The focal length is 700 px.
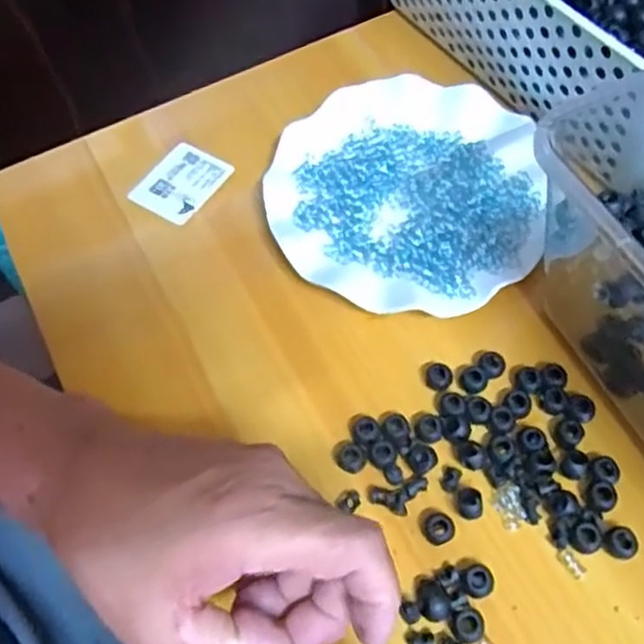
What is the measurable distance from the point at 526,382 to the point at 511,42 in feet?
0.73

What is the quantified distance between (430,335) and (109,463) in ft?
0.67

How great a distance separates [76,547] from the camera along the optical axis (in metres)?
0.26

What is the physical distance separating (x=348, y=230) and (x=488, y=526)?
7.60 inches

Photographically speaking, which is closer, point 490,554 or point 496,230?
point 490,554

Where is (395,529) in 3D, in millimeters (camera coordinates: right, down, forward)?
(38, 106, 361)

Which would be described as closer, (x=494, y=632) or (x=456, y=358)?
(x=494, y=632)

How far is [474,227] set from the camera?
1.384ft

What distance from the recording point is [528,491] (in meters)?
0.36

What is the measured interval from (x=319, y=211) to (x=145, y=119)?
0.561ft

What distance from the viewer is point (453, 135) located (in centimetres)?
46.9

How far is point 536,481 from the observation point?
358 mm

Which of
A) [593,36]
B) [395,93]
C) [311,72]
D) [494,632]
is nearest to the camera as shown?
[494,632]

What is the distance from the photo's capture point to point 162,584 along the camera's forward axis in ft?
0.82

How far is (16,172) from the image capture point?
500 millimetres

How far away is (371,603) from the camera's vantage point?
0.25 meters

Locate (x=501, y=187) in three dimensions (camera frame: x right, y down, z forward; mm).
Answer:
(115, -87, 439)

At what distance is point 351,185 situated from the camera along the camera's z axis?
1.479 ft

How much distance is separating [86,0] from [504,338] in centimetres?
61.2

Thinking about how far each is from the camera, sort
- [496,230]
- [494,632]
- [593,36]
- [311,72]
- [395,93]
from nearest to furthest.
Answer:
[494,632]
[593,36]
[496,230]
[395,93]
[311,72]

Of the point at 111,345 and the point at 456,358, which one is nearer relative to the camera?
the point at 456,358

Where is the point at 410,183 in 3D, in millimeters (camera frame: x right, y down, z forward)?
(60, -93, 459)

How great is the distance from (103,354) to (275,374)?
113 millimetres
